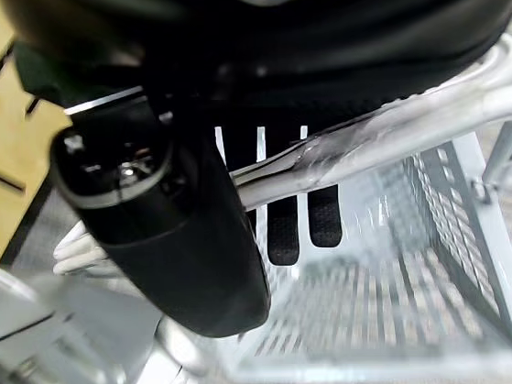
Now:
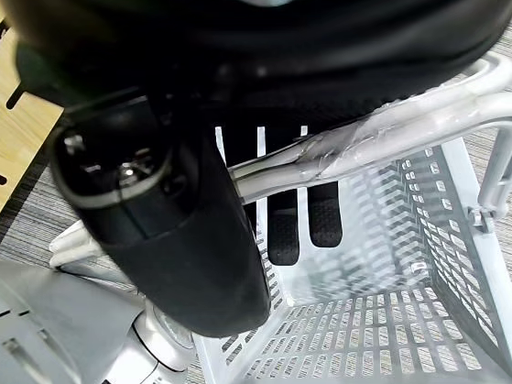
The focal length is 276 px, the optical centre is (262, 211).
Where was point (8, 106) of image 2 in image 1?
[27, 113]
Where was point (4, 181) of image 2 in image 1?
[22, 191]
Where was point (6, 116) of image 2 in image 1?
[25, 124]
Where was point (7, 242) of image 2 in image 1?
[26, 250]
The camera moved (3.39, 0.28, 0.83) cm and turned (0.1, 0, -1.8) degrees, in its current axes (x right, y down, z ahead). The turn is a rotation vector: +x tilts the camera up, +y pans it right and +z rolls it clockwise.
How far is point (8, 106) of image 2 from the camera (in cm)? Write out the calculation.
In image 1: (27, 113)
Lens distortion: small
With the camera's turn undone = (27, 113) rotated by (-0.1, 0, 1.8) degrees = (30, 106)
Disparity in x = 30 − 8 = 22 px
Pixels from centre = 30 − 262 = -232 px
Depth = (focal length × move right − pixels from centre × move ahead) / disparity = (276 × 3.39 − (-232) × 0.83) / 22 = (935.64 − (-192.56)) / 22 = 1128.2 / 22 = 51.3 cm
